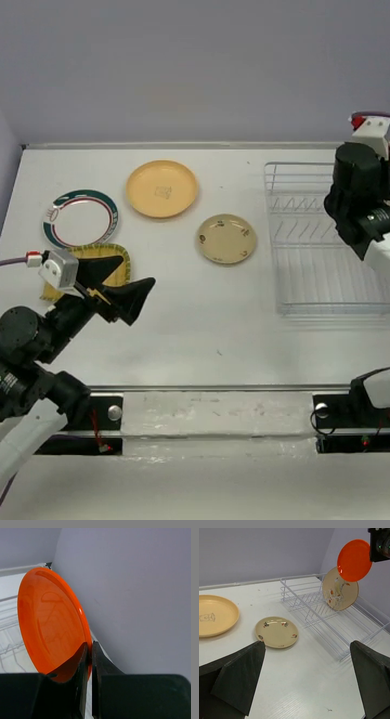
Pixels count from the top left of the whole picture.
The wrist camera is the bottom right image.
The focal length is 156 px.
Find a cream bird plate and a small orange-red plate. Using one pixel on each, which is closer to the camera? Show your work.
Cream bird plate: at (340, 589), depth ≈ 72.8 cm
Small orange-red plate: at (355, 560), depth ≈ 59.3 cm
Comparison: 59.3 < 72.8
Closer to the camera: small orange-red plate
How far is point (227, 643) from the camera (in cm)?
46.2
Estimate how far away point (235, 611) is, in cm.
55.2
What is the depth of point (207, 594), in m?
0.553
